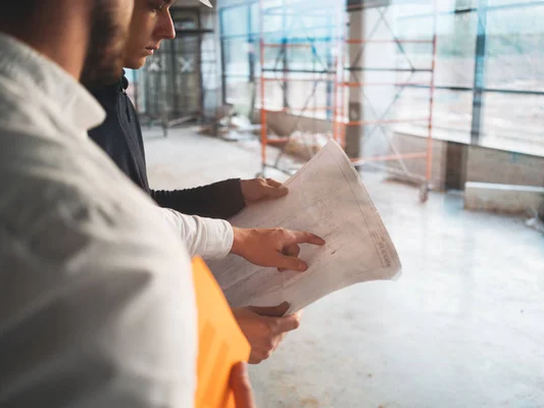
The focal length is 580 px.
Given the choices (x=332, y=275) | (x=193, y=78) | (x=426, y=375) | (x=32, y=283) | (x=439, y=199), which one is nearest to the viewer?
(x=32, y=283)

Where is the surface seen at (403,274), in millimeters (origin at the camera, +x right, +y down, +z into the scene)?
(724, 390, 3200)

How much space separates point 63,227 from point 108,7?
0.23 metres

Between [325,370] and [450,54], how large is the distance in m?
3.86

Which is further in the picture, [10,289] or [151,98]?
[151,98]

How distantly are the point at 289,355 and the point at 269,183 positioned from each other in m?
1.33

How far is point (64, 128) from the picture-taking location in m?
0.40

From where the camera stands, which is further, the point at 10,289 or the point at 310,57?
the point at 310,57

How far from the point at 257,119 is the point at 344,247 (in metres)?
8.68

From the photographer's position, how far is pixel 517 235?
3.83 meters

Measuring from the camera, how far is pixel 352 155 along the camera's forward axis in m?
6.40

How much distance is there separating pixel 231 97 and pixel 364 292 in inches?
322

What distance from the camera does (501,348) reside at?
2354 mm

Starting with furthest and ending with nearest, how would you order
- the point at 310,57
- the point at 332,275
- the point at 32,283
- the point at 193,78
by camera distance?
the point at 193,78 > the point at 310,57 > the point at 332,275 > the point at 32,283

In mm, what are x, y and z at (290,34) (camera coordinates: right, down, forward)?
(252, -2329, 7997)

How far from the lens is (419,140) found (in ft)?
18.7

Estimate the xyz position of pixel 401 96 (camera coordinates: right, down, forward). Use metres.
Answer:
(1.34, -1.11, 6.00)

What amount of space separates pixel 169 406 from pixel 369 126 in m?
6.15

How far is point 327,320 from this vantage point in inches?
105

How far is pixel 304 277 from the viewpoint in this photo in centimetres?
106

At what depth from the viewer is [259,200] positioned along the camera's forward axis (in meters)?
1.21

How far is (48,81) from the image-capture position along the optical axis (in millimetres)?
410

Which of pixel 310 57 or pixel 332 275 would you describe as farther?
pixel 310 57
